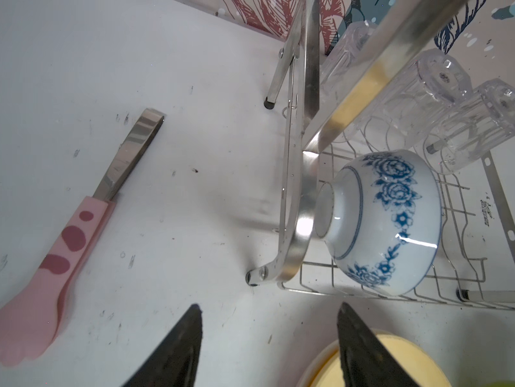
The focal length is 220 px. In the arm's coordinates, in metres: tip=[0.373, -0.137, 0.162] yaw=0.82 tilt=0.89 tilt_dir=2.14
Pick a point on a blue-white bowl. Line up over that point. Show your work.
Blue-white bowl: pixel (385, 221)
Spot straight below the gripper: (224, 296)
Error right in the picture ≈ 0.086 m
Error up in the picture ≈ 0.047 m
Picture right, in the arm's axes = (cos(yaw), sin(yaw)) = (cos(0.82), sin(0.82)) = (0.682, 0.731)
Picture up, in the arm's axes = (-sin(yaw), cos(yaw)) = (-0.731, 0.682)
Move = error right × picture right + error up × picture up = 0.086 × (0.682, 0.731) + 0.047 × (-0.731, 0.682) = (0.024, 0.095) m
Goal = tip + move = (0.373, -0.137) + (0.024, 0.095) = (0.397, -0.042) m
Distance to move = √(0.024² + 0.095²) = 0.098 m
Already lined up (within 0.02 m)? 0.098 ≥ 0.02, so no
